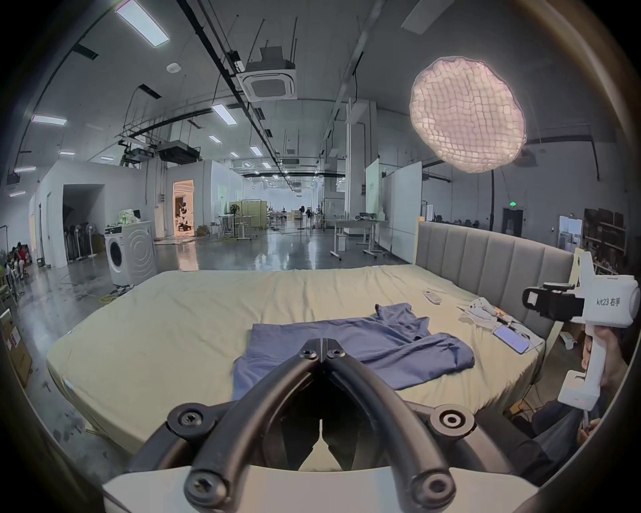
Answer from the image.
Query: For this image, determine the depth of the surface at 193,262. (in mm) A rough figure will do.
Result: In this image, the depth of the surface at 193,262 is roughly 3298 mm.
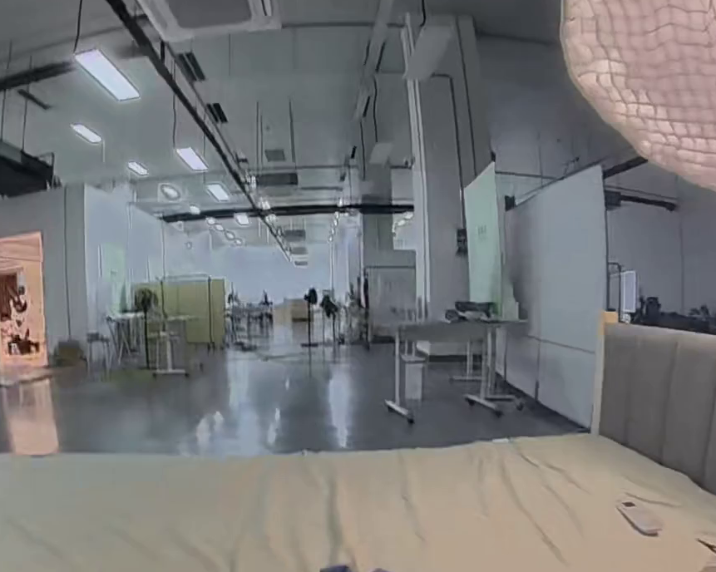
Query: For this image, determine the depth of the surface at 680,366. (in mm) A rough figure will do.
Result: In this image, the depth of the surface at 680,366 is roughly 1036 mm.
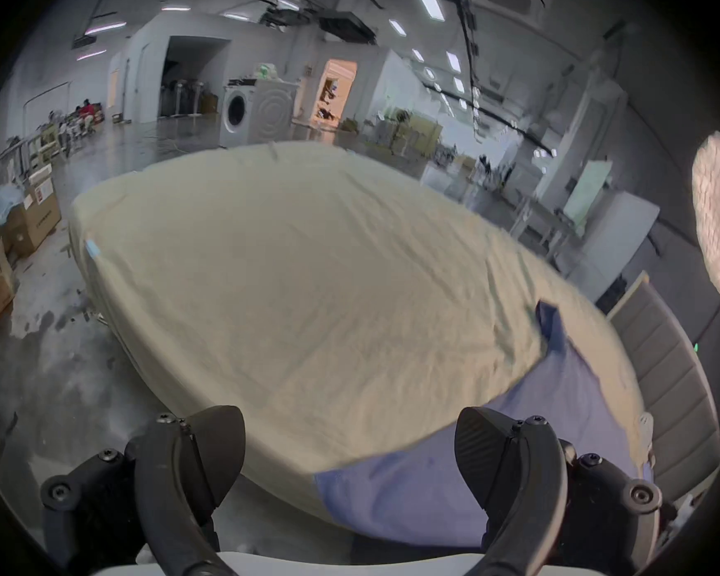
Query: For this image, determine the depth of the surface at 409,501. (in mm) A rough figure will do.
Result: In this image, the depth of the surface at 409,501 is roughly 140 mm.
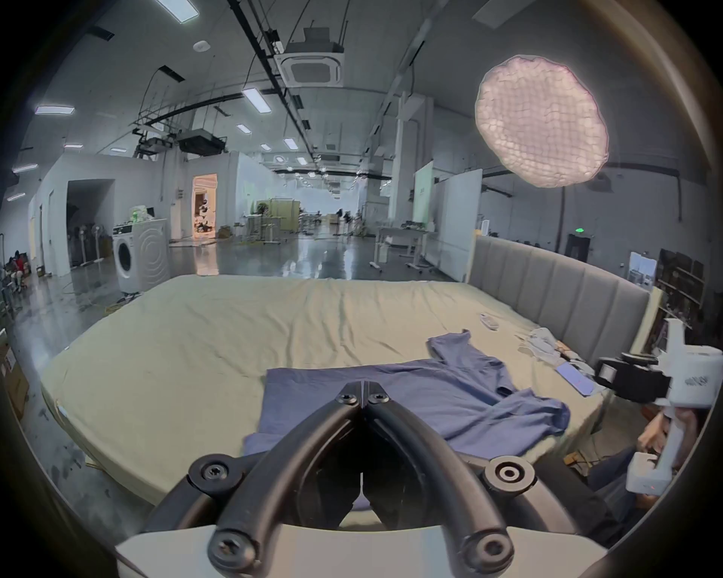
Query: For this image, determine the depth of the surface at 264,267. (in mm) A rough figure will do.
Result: In this image, the depth of the surface at 264,267 is roughly 3345 mm.
